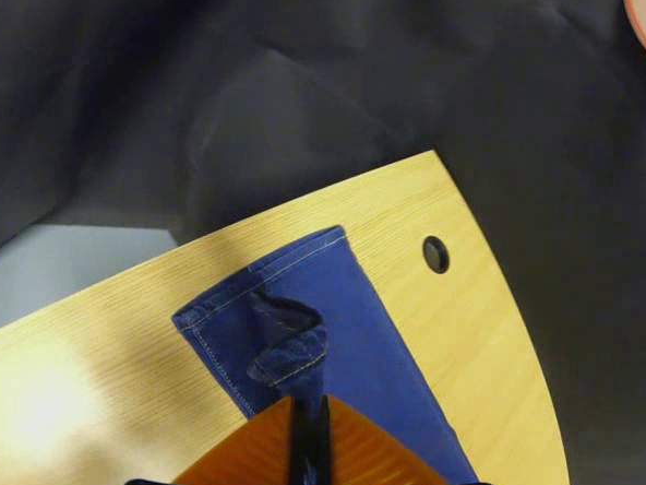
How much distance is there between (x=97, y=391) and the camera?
0.209m

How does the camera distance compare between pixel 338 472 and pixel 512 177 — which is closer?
pixel 338 472

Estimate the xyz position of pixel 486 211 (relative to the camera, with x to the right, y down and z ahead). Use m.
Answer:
(0.259, -0.058, 0.511)

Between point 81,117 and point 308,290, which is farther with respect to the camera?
point 81,117

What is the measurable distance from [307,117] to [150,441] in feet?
1.998

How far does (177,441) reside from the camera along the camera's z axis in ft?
0.743

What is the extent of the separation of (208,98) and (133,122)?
18.3 centimetres

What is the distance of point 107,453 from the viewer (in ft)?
0.623

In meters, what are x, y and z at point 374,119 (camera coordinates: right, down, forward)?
(0.086, -0.231, 0.543)

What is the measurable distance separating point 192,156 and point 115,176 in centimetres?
22.3

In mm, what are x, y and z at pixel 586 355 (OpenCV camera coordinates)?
(441, 206, 430)

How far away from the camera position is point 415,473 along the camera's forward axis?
0.248 ft

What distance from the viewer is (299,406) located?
124 mm

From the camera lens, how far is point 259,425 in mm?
106

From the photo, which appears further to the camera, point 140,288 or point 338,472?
point 140,288

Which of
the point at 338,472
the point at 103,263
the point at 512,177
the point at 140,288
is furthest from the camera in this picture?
the point at 103,263

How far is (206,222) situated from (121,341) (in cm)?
74.7

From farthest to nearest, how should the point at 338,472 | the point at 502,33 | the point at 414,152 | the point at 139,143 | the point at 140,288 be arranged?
the point at 139,143, the point at 414,152, the point at 502,33, the point at 140,288, the point at 338,472

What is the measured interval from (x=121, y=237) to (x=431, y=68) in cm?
100.4

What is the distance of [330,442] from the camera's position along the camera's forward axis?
0.315ft

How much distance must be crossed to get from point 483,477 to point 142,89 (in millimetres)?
1013

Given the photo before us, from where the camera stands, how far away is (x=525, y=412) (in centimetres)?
50.4

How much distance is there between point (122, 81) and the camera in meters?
0.488
